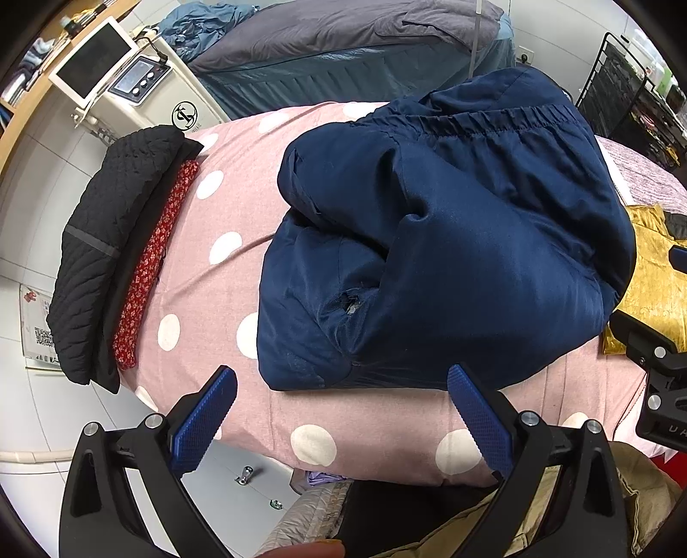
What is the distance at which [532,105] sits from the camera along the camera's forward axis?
231mm

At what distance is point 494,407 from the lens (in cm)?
6.9

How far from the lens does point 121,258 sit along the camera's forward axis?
1.061 feet

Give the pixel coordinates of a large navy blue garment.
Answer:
[451, 240]

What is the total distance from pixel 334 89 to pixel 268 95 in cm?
37.5

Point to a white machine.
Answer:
(142, 86)

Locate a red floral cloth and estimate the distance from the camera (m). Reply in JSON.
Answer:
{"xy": [150, 266], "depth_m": 0.400}

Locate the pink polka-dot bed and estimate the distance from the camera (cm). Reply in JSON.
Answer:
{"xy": [223, 283], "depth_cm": 39.8}

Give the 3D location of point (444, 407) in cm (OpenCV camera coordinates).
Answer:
(12.2, 14.6, 27.3)

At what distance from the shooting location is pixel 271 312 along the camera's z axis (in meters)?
0.283

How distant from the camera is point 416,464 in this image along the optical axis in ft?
0.863

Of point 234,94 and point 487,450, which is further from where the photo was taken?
point 234,94

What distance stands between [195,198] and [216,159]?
0.112 m

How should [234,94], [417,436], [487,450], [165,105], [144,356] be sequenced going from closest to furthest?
[487,450], [417,436], [144,356], [165,105], [234,94]

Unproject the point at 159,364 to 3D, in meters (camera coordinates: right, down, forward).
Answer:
(-0.343, 0.146, 0.385)

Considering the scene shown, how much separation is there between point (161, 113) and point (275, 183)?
86.9 cm

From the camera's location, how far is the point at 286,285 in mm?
280

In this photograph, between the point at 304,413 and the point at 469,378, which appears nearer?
the point at 469,378

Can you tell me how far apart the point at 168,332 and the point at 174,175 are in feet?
0.998

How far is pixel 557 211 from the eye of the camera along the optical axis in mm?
236

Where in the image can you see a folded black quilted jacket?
(102, 240)

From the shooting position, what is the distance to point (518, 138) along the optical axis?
0.819ft
